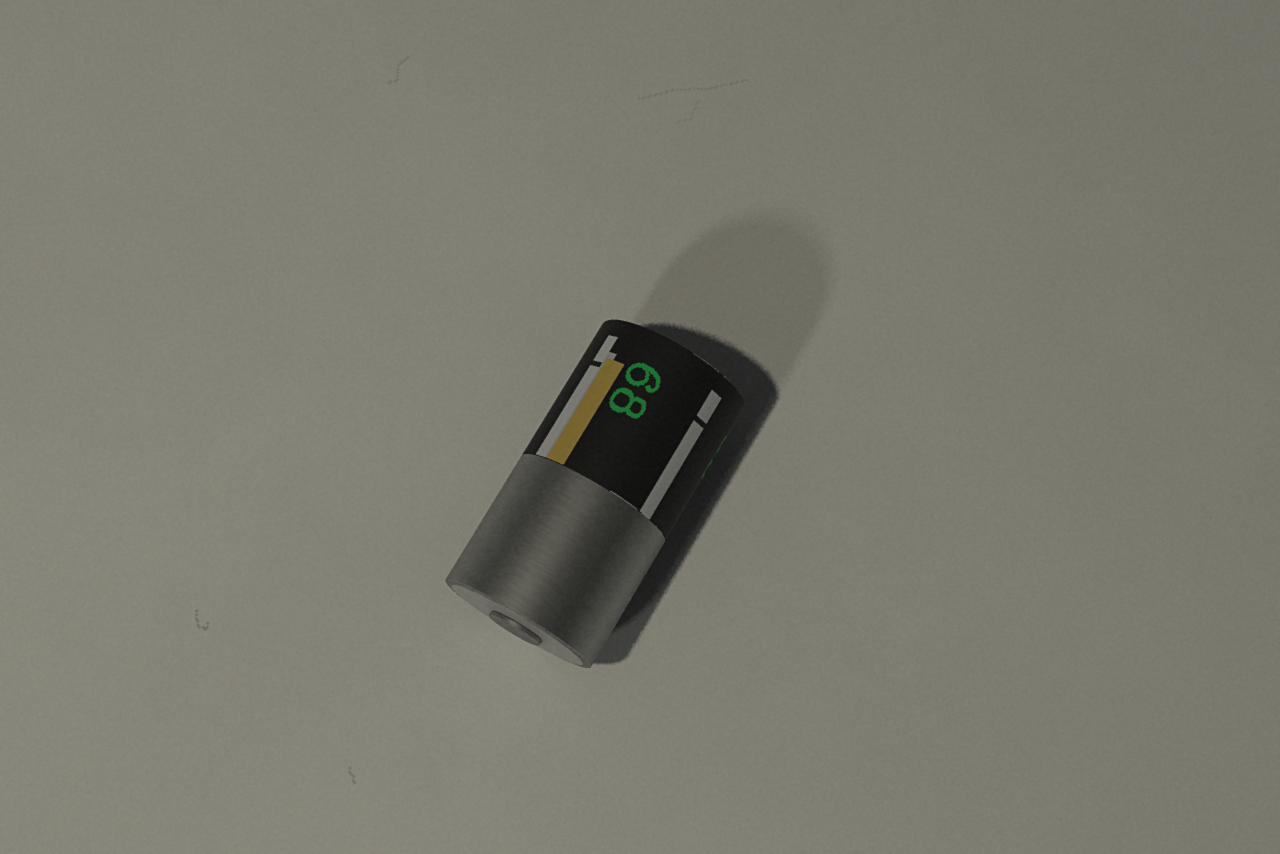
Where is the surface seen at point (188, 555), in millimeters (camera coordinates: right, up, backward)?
(-92, -26, -432)

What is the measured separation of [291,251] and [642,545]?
10.4 cm

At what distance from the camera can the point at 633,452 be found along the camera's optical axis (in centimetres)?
40.4

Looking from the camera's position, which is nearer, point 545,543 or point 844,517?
point 545,543

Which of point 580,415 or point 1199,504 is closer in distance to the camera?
point 580,415

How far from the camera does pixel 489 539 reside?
1.326 feet

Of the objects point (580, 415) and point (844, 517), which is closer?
point (580, 415)

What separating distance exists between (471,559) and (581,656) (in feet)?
0.092

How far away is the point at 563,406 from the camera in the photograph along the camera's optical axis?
1.353 feet

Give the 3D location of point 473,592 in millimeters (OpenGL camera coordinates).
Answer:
(-32, -31, -402)

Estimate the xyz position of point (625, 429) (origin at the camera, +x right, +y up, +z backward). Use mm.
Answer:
(-3, 0, -405)

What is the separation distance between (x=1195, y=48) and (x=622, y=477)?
165 millimetres

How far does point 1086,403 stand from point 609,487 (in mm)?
107

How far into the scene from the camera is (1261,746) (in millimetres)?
423

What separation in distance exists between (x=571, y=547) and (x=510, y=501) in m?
0.016

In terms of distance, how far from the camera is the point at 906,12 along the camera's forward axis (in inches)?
18.22

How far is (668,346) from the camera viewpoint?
40.9 cm

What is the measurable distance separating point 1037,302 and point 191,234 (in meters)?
0.179

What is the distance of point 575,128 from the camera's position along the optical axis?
456 millimetres

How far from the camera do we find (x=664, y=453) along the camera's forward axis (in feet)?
1.333

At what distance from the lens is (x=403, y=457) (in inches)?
17.21
